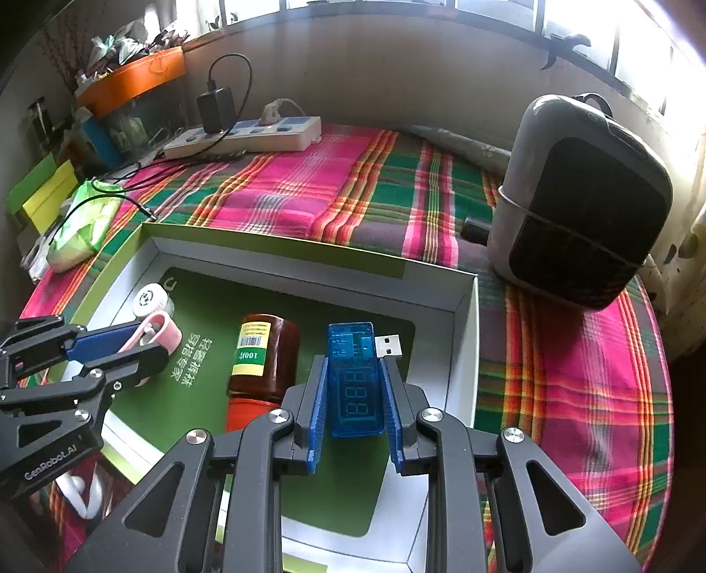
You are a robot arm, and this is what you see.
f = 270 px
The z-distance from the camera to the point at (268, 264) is 161 millimetres.
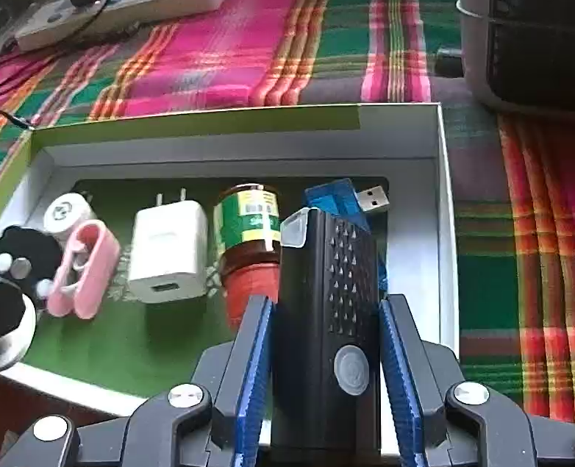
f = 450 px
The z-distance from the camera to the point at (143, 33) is 370 millimetres.
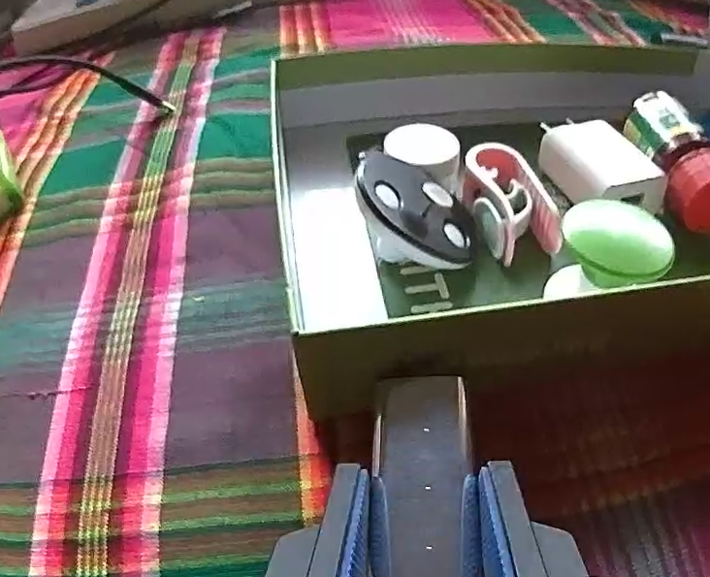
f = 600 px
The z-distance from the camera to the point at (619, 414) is 149 millimetres.
